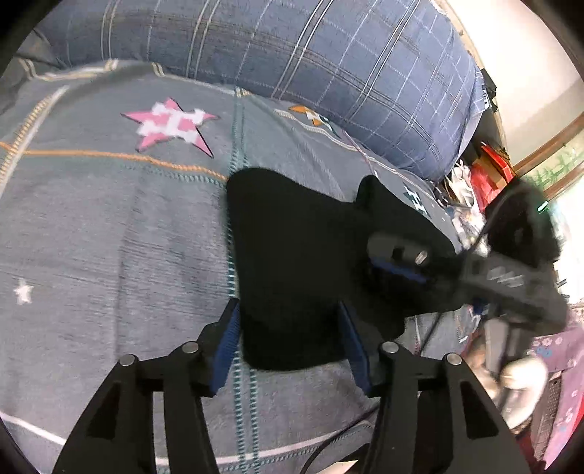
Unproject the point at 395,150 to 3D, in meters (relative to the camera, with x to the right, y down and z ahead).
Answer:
(0.266, -0.242, 0.496)

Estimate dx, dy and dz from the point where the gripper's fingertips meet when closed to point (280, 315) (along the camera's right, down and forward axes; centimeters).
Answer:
(-0.7, 1.2, 1.3)

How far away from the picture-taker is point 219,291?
13.3cm

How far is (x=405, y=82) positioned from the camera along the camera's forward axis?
0.345m

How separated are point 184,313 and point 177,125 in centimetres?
17.4

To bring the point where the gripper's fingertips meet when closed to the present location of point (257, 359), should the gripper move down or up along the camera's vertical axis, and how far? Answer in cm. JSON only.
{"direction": "down", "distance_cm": 3.9}

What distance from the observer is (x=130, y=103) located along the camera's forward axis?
15.6 centimetres

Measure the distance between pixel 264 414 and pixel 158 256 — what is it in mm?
123

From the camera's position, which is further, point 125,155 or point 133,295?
point 125,155

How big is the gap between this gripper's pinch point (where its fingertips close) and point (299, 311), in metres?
0.025

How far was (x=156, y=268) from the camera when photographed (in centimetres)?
11.6

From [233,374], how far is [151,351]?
5.1cm

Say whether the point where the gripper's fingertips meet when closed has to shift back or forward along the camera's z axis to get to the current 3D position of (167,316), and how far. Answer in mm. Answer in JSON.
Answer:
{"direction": "back", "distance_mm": 20}

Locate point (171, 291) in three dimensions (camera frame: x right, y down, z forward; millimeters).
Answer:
(-70, 28, 116)

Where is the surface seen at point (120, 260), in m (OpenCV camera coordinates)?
(-0.101, 0.009, 0.105)

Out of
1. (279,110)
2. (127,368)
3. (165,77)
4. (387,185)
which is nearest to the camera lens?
(127,368)

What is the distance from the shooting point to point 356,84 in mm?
335

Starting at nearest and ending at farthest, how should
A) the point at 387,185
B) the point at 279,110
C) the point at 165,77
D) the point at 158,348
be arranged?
the point at 158,348
the point at 165,77
the point at 279,110
the point at 387,185

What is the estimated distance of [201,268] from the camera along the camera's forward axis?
0.433ft

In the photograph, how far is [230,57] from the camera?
0.247 m

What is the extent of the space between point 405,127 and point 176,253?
1.802ft

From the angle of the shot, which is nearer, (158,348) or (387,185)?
(158,348)

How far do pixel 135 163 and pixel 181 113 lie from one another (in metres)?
0.091

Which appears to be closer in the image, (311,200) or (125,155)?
(125,155)

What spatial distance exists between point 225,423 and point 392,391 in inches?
4.36

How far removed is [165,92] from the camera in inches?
7.59

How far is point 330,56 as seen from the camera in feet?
0.921
